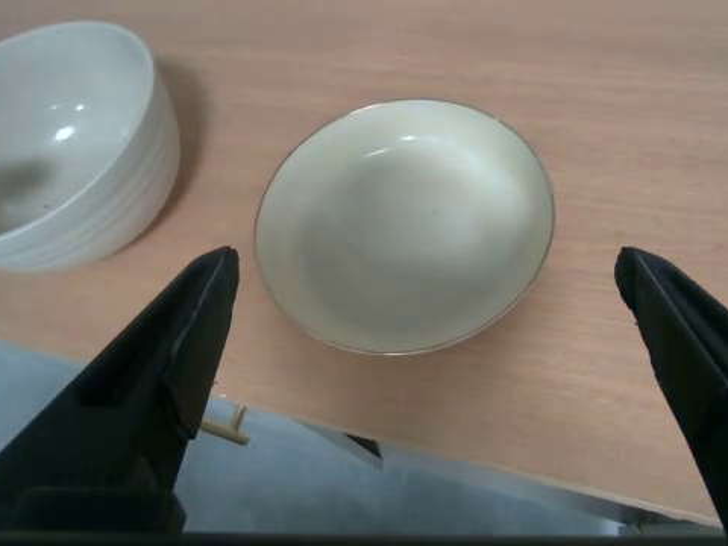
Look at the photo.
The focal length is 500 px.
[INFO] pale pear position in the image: No pale pear in this image
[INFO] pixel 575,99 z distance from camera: 307 mm
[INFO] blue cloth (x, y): No blue cloth in this image
